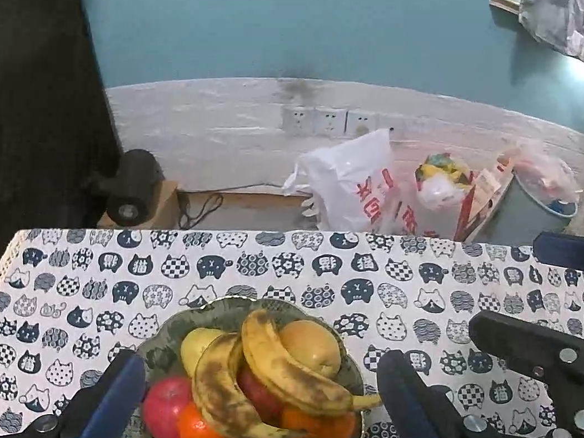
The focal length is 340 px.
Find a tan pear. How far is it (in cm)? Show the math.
Pixel: (312, 347)
Endpoints: (283, 326), (341, 363)
Apparent span = √((341 − 283)² + (363 − 326)²) = 69 px
Actual span ≈ 6.4 cm
Distance from the camera = focal length × actual span ÷ apparent span = 340 × 6.4 ÷ 69 = 31.5 cm
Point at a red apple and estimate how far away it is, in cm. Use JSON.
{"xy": [167, 408], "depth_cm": 28.3}
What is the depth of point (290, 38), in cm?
69.1
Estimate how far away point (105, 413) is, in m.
0.09
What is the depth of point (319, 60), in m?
0.73
